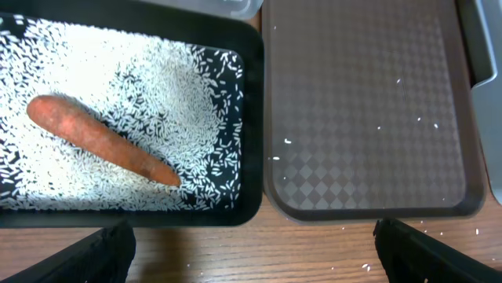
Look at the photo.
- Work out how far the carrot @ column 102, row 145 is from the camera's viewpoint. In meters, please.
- 0.202 meters
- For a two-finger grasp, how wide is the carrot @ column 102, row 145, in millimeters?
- 23 millimeters
